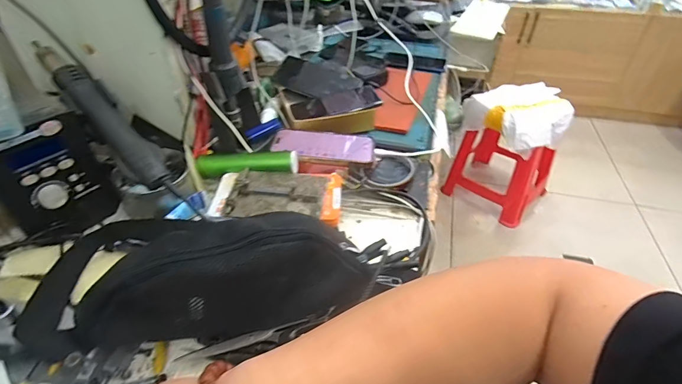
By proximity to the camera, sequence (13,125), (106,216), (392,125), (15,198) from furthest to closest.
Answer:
(392,125), (106,216), (15,198), (13,125)

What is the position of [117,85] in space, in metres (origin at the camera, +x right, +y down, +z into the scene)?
(-0.323, -0.153, 0.535)

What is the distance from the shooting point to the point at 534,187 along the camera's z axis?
5.980 feet

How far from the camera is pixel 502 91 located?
1713 mm

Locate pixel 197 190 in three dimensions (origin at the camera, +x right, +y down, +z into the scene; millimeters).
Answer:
(-200, -2, 519)

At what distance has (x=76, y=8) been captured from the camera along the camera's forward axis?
0.477m

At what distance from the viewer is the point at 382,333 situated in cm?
24.8

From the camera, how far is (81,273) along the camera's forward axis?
41.3cm

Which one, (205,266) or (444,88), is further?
(444,88)

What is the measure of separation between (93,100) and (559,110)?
154.8cm

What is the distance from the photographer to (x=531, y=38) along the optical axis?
2.314 metres

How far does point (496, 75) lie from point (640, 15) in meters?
0.807

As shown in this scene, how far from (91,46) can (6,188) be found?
222 mm

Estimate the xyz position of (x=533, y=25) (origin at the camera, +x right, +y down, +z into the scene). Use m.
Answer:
(1.169, -1.008, 2.249)

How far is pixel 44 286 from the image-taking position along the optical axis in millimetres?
382

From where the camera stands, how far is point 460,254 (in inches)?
59.35

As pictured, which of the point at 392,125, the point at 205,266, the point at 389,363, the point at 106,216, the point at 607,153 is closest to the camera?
the point at 389,363

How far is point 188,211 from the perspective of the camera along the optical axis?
498mm

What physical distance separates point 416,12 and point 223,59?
0.849m

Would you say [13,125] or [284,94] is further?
[284,94]

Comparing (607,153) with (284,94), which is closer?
(284,94)

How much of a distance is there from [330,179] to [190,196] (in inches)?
7.73

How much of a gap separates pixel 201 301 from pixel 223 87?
326 millimetres
